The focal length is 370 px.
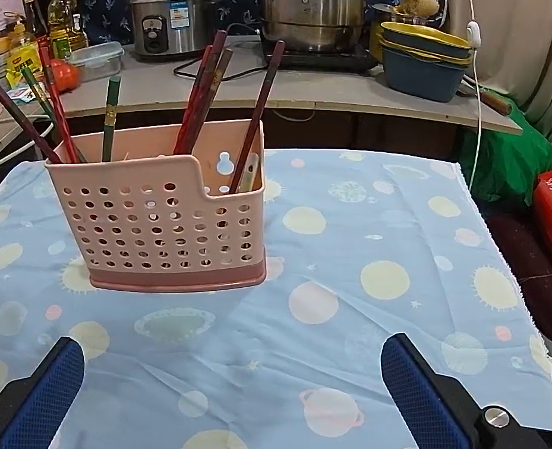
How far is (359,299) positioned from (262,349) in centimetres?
10.8

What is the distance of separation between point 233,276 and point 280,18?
0.699 meters

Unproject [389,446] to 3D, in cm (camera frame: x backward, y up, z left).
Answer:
(-23.3, -16.5, -9.1)

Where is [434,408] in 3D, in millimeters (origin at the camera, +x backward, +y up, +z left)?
(-72, -41, -38)

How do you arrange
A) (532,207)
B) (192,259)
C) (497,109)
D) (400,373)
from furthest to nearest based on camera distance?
(532,207) > (497,109) > (192,259) > (400,373)

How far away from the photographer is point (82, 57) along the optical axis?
0.797 m

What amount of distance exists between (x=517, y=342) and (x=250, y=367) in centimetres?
26.7

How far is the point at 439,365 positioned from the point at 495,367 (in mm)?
62

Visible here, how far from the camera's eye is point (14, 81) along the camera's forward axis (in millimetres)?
751

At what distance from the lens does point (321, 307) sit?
0.339 meters

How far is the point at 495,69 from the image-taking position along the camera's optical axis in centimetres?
98.8

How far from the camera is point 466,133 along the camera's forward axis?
2.748 ft

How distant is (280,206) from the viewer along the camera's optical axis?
45.7cm

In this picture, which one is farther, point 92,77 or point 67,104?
point 92,77

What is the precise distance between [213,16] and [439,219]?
0.829 meters

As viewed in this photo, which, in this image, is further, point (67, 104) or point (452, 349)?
point (67, 104)

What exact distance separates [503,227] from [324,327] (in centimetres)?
81.5

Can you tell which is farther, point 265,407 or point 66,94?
point 66,94

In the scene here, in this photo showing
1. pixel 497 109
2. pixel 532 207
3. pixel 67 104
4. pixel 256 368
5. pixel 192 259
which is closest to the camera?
pixel 256 368

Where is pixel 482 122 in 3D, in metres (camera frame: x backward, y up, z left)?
(-0.693, 0.223, -0.454)

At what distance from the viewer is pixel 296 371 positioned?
28.5 centimetres

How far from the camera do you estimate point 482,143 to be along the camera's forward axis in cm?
84.3

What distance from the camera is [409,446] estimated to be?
0.232 meters
